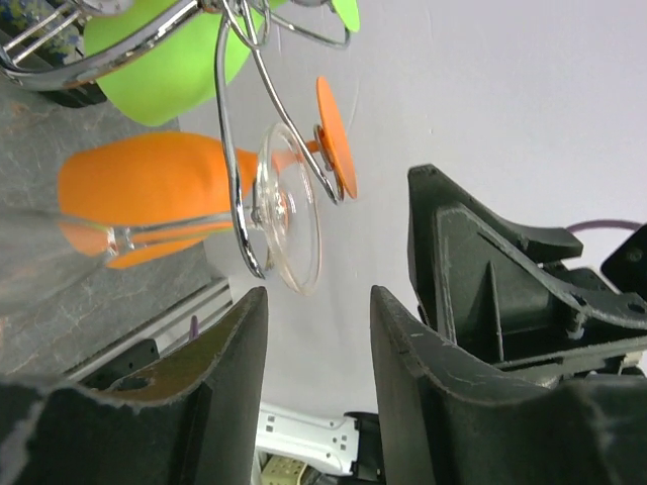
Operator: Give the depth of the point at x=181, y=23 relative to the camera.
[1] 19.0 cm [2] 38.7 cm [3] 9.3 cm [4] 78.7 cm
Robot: 1
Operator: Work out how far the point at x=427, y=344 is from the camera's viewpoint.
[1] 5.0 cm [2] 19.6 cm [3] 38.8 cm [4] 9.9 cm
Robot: 4
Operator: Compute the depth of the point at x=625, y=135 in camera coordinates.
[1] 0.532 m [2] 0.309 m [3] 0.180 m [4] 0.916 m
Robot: 1
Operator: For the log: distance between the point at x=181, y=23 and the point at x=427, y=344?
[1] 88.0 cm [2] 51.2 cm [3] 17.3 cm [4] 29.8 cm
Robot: 3
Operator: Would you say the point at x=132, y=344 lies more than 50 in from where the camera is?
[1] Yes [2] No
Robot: 2
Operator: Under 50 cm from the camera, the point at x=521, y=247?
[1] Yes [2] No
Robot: 1
